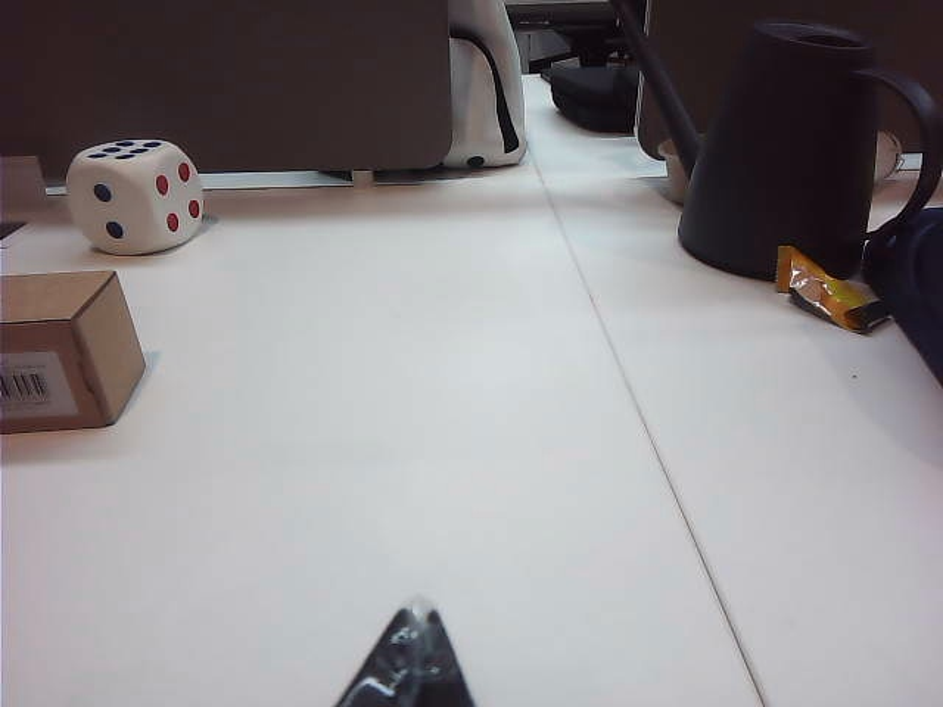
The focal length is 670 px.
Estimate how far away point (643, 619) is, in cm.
26.1
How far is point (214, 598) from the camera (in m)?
0.272
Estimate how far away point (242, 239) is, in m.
0.613
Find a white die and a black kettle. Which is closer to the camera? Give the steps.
White die: pixel (136, 190), depth ~ 55.1 cm
Black kettle: pixel (781, 170), depth ~ 49.0 cm
Comparison: 49.0 < 55.1
Closer to the camera: black kettle
